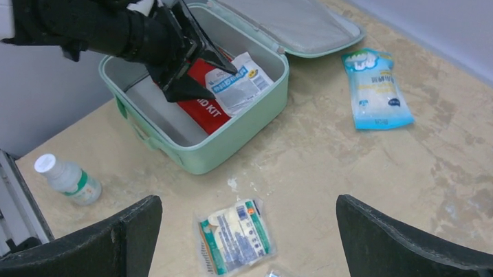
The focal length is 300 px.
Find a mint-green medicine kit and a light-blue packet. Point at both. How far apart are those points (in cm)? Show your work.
Mint-green medicine kit: at (267, 27), depth: about 47.9 cm
Light-blue packet: at (380, 109), depth: about 48.9 cm
Gap in the image plane: about 22.8 cm
Depth gap = 48.9 - 47.9 = 1.0 cm
Distance = sqrt(gap in the image plane^2 + depth gap^2) = sqrt(22.8^2 + 1.0^2) = 22.8 cm
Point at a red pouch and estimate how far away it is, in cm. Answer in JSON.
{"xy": [204, 110], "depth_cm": 49.1}
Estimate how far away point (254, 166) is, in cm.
47.4
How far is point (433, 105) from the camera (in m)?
0.499
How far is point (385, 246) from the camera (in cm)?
9.6
